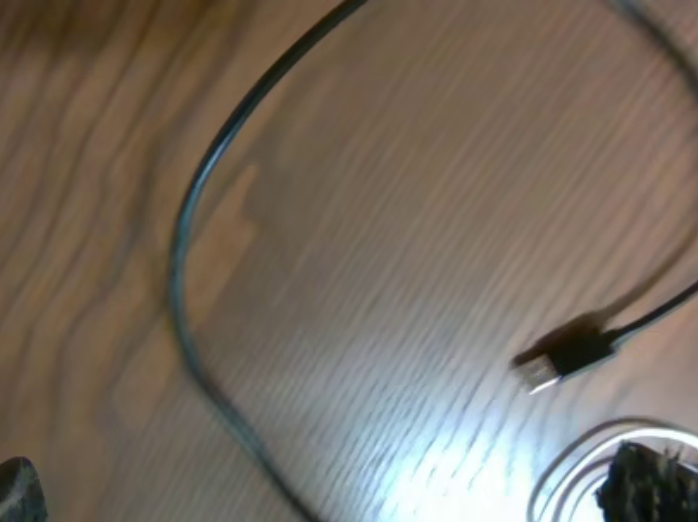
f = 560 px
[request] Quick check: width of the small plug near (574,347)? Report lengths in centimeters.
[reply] 2.1 centimeters
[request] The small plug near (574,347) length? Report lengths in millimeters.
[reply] 42 millimeters
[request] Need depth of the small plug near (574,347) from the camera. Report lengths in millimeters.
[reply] 245 millimeters
